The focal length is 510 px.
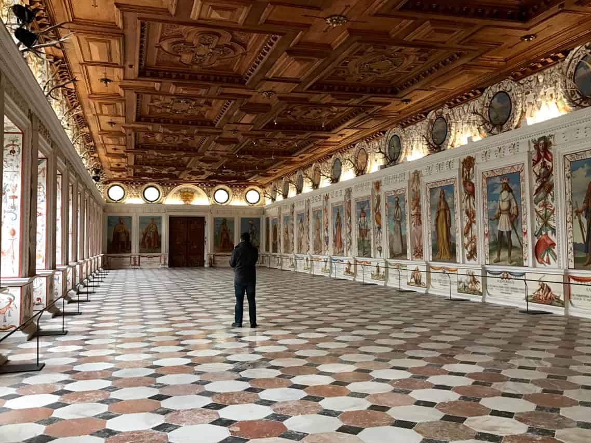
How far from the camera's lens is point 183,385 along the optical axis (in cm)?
594

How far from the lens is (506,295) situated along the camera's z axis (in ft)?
44.9

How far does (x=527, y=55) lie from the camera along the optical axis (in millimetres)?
12496

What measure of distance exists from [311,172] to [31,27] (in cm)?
1931

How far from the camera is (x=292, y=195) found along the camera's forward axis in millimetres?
32165

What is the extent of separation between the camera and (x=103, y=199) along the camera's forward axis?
3464 centimetres

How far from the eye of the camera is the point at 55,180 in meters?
12.8

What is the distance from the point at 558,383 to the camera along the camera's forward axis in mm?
5929

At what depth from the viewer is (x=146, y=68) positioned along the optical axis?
526 inches

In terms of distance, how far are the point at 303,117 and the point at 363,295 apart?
700 cm

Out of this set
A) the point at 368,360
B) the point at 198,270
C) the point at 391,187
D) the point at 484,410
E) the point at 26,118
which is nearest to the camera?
the point at 484,410

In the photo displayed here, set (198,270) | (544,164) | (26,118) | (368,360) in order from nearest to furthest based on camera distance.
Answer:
(368,360) < (26,118) < (544,164) < (198,270)

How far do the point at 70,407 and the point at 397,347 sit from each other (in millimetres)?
4938

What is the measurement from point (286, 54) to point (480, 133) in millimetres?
6375

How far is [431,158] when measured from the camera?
662 inches

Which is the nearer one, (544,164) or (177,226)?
(544,164)

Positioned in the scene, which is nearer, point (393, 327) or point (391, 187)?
point (393, 327)

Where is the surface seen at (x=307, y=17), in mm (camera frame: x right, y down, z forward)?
(237, -4156, 10391)

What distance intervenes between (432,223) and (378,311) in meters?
5.40

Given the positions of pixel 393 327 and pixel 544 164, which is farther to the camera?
pixel 544 164

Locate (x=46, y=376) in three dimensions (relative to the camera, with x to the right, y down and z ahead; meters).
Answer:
(-3.13, 1.95, 6.36)

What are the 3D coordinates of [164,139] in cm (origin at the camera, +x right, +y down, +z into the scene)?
(-585, -366, 2281)

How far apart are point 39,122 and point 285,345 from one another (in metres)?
7.28
